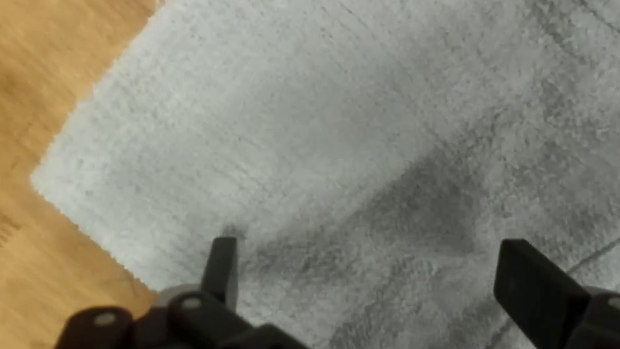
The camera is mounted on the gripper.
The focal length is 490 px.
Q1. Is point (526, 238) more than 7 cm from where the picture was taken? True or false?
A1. True.

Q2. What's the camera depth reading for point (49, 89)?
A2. 16.6 cm.

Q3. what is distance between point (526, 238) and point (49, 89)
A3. 17.6 cm.

